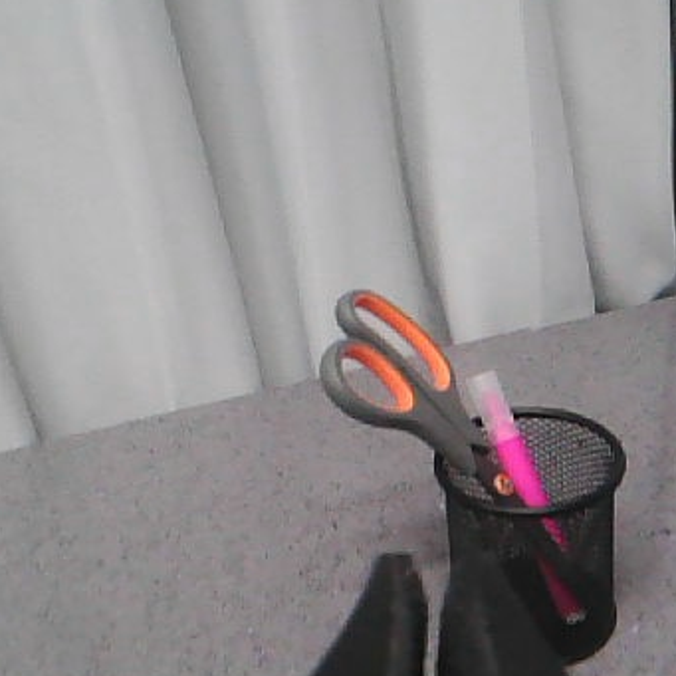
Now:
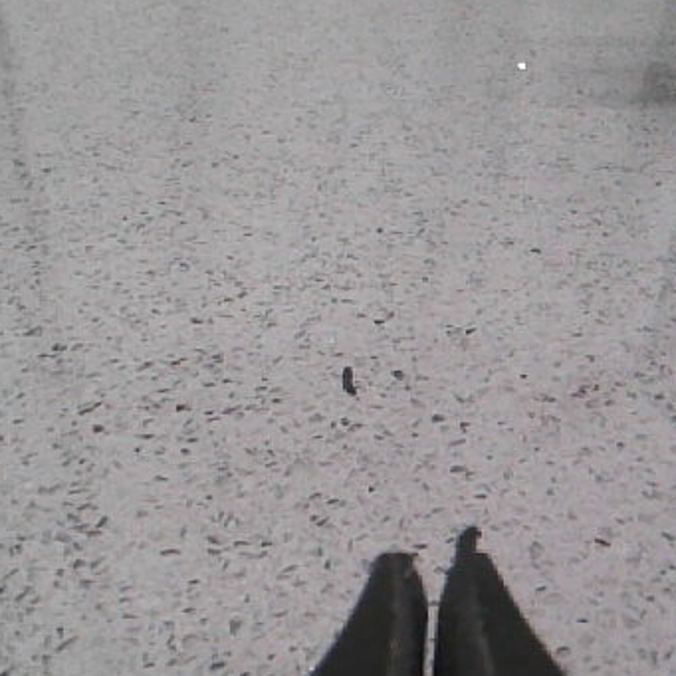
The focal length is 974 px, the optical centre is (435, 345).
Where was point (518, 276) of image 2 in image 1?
out of view
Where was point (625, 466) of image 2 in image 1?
out of view
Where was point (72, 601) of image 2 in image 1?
out of view
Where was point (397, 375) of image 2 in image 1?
out of view
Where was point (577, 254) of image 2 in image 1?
out of view
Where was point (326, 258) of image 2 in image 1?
out of view
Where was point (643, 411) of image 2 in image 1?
out of view
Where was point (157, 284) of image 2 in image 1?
out of view
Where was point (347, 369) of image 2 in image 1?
out of view
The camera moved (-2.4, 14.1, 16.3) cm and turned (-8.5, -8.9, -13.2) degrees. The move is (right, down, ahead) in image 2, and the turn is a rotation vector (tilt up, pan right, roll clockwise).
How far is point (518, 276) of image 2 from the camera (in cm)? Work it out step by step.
Match in image 1: out of view, so can't triangulate
Estimated depth ≈ 26.5 cm
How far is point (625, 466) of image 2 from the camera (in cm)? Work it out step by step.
Match in image 1: out of view, so can't triangulate
Estimated depth ≈ 20.3 cm
